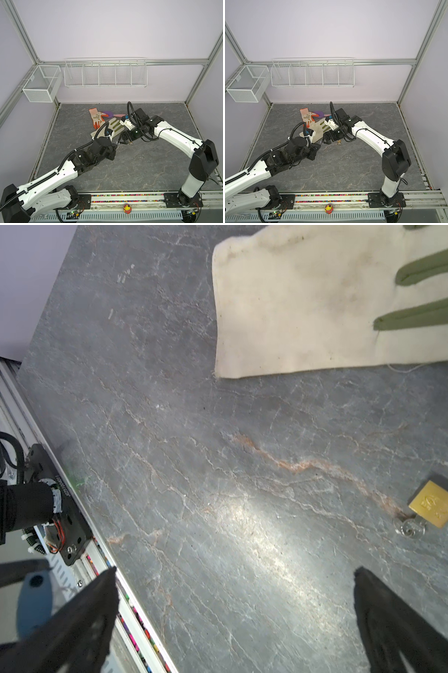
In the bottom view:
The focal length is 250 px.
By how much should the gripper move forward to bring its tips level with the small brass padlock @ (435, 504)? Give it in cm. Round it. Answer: 8cm.
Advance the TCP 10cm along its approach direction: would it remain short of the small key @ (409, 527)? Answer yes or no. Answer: No.
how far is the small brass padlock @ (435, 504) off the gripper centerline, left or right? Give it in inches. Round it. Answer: Right: 6in.
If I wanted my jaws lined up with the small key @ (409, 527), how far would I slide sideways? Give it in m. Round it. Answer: Right: 0.14m.
